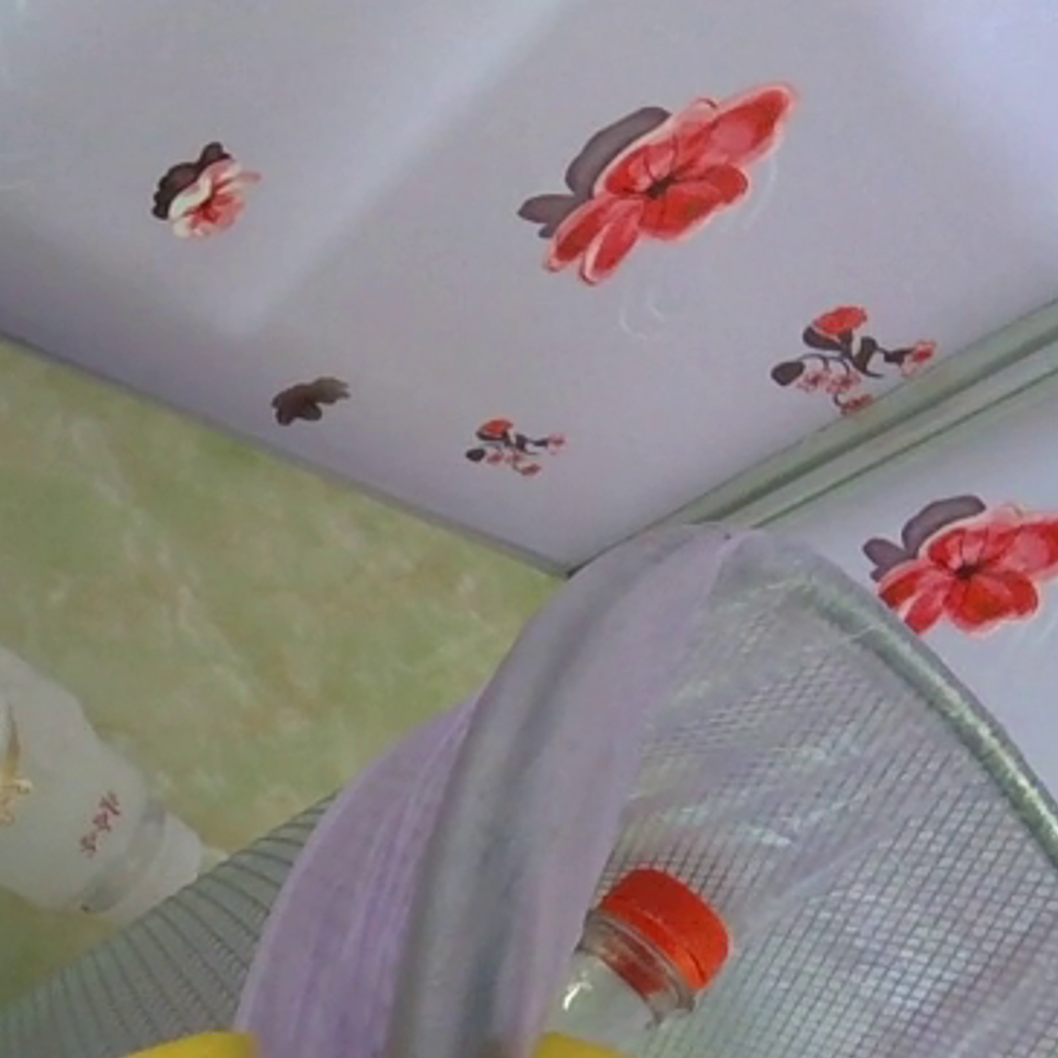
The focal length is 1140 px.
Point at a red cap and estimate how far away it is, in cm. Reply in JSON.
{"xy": [647, 902], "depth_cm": 26.2}
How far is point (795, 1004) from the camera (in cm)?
28.4
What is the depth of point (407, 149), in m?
0.459
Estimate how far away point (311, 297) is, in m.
0.523
